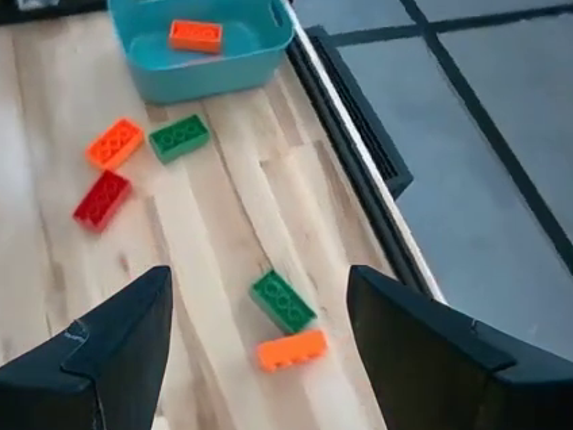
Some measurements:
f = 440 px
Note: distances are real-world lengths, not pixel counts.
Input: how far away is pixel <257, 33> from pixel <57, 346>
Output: About 600 mm
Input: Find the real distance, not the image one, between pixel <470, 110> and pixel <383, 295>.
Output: About 1926 mm
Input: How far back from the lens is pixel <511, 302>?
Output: About 1495 mm
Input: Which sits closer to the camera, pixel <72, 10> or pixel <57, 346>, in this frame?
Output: Pixel <57, 346>
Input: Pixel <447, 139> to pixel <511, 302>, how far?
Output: About 621 mm
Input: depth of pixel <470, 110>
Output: About 1834 mm
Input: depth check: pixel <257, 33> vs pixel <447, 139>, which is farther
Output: Pixel <447, 139>
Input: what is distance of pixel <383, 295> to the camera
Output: About 91 mm
